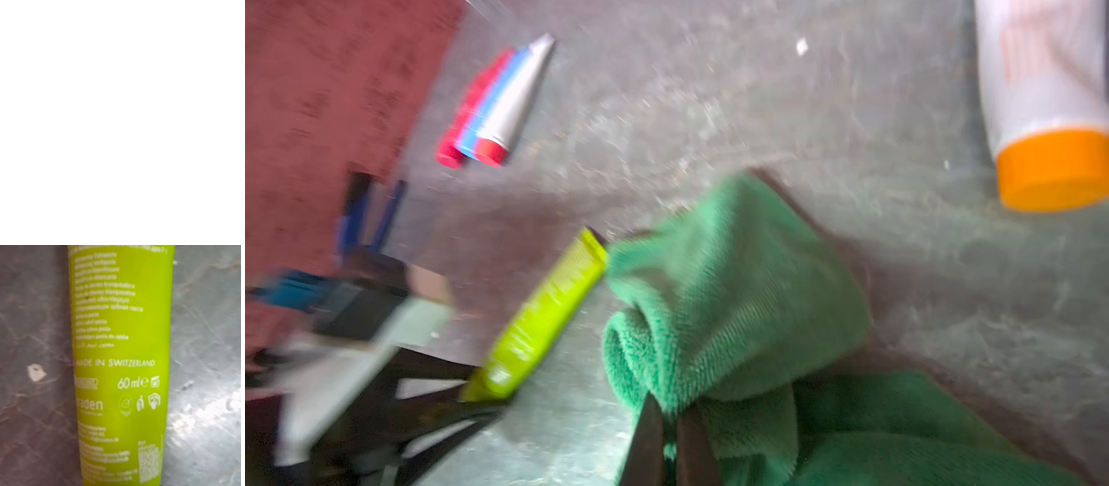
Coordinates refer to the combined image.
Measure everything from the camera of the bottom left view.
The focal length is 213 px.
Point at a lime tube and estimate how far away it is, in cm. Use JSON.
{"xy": [120, 354], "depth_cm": 6.9}
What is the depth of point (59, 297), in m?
0.087
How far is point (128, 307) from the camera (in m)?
0.068
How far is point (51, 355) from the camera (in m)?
0.091
